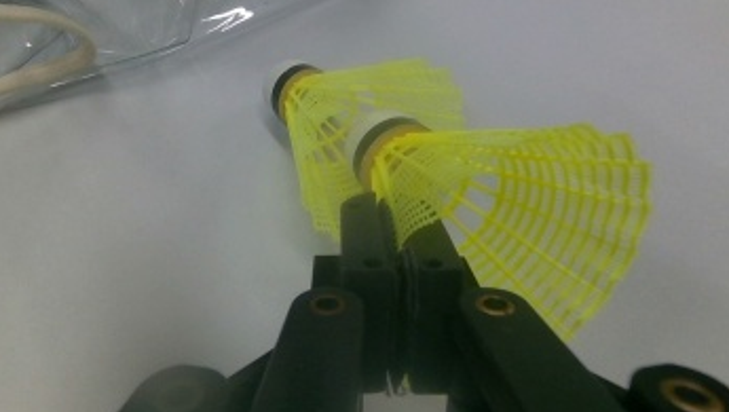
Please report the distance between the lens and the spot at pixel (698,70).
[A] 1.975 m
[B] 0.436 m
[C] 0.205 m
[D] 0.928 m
C
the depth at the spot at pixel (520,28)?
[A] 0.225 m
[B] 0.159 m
A
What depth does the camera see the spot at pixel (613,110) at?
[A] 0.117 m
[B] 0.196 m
B
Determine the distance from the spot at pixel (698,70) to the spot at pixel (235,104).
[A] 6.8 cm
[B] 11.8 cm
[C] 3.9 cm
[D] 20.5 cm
D
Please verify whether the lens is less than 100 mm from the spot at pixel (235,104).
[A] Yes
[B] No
B
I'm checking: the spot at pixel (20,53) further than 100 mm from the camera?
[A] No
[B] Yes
B
